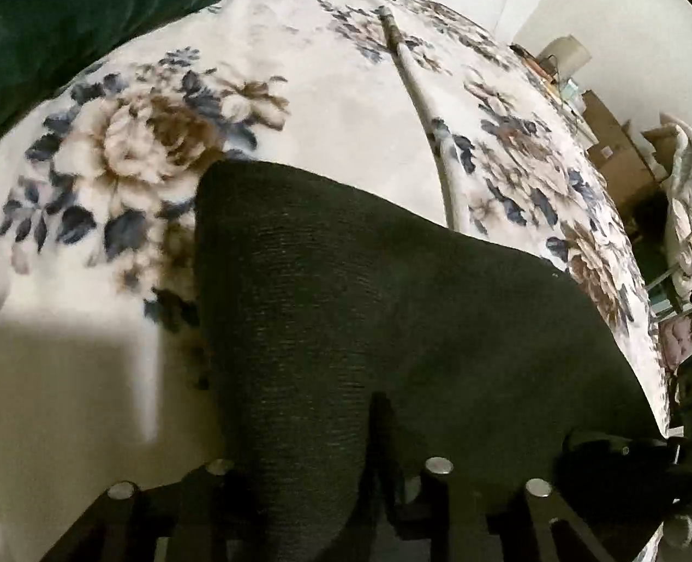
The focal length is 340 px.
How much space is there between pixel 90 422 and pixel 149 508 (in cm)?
5.7

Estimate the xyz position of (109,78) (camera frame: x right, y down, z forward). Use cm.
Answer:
(-15.3, -14.3, 15.3)

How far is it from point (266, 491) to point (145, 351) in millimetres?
75

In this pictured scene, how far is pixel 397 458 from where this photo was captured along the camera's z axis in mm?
81

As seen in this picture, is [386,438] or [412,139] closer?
[386,438]

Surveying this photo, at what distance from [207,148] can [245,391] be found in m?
0.139

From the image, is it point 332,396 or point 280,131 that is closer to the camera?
point 332,396

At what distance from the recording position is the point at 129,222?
129 mm

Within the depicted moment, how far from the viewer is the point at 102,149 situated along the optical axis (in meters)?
0.135

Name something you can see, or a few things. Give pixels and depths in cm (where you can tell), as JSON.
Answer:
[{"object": "dark green velvet cushion", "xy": [48, 37]}, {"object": "floral blanket", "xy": [48, 327], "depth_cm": 9.5}, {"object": "dark ribbed knit garment", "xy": [375, 300]}]

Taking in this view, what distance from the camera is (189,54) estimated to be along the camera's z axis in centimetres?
19.2

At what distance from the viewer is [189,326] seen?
0.125 metres

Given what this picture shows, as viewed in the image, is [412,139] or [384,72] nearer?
[412,139]

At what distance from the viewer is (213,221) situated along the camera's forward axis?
0.107 m

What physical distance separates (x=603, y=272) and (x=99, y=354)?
18.76 inches

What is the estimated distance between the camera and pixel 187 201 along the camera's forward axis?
147 mm

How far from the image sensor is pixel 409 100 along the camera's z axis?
28.1 cm

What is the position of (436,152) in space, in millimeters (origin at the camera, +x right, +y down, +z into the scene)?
(76, -107, 257)
